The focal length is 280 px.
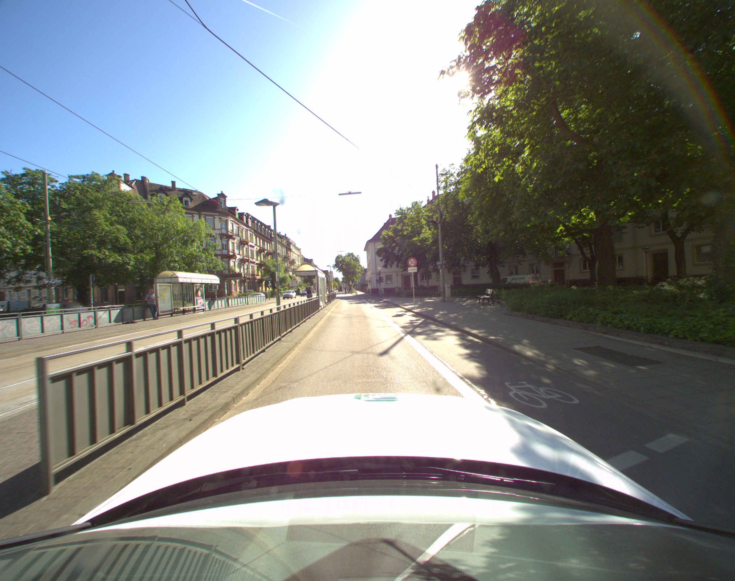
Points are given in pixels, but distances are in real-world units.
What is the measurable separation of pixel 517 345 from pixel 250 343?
19.0 ft

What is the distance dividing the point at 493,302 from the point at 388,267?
125 ft

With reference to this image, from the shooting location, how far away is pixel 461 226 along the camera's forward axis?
21752 mm

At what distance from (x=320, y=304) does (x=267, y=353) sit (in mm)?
11497

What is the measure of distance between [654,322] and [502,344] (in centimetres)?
303

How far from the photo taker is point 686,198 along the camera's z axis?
5492mm

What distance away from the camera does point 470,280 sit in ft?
149

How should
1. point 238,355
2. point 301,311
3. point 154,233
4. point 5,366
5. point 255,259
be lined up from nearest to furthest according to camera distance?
point 238,355
point 5,366
point 301,311
point 154,233
point 255,259

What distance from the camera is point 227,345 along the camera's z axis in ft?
14.7

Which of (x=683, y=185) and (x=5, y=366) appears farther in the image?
(x=5, y=366)

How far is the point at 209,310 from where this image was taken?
22.4m

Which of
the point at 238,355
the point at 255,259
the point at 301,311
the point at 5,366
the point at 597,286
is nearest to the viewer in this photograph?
the point at 238,355

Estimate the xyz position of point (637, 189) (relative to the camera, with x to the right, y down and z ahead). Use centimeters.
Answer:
(472, -175, 491)

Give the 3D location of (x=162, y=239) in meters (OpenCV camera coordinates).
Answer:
(-20.78, -4.81, 27.21)

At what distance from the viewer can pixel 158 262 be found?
94.9ft

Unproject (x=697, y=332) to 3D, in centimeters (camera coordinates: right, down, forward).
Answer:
(590, 78, 499)

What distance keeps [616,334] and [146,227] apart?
36.6 meters

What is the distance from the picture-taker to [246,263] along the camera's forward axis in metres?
58.7

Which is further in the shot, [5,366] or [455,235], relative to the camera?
[455,235]

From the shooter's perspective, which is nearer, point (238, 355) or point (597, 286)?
point (238, 355)

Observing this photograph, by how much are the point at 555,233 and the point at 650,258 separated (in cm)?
1596

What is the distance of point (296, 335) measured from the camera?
830 cm

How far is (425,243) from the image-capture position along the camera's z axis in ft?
96.7
